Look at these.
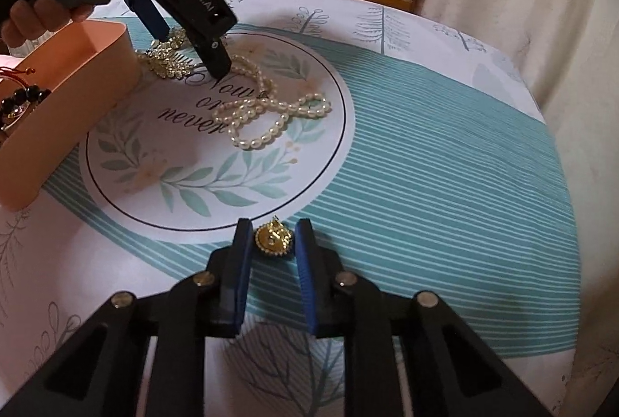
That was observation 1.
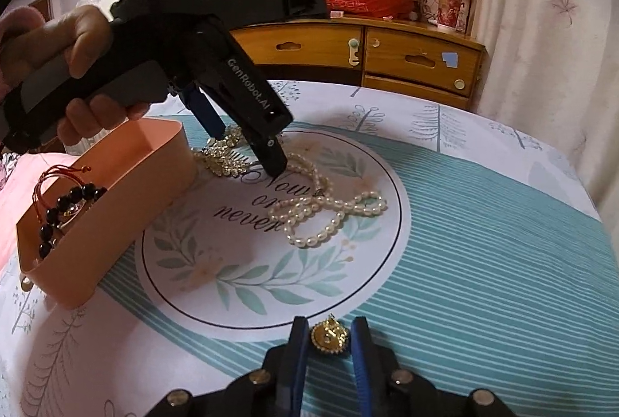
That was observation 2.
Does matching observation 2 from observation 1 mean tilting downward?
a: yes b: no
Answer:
b
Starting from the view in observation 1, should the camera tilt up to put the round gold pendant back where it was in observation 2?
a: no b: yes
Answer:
b
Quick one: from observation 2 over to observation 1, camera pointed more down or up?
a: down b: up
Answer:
a
